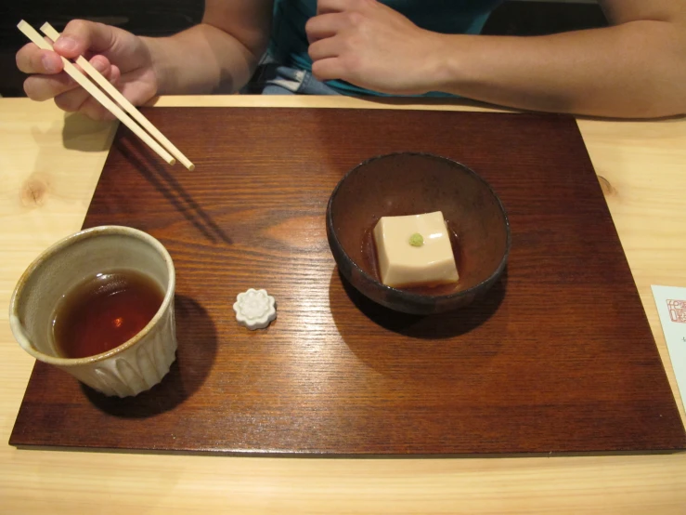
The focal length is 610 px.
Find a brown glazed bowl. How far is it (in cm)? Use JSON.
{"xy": [414, 199], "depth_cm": 50.6}
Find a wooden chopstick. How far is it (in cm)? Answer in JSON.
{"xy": [97, 92], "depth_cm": 48.2}
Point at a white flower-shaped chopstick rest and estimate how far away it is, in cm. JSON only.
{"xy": [254, 309], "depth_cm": 44.9}
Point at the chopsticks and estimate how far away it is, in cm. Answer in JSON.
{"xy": [106, 99], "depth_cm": 48.3}
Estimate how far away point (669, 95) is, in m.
0.57
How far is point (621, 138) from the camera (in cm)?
58.2
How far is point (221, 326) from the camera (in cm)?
45.1
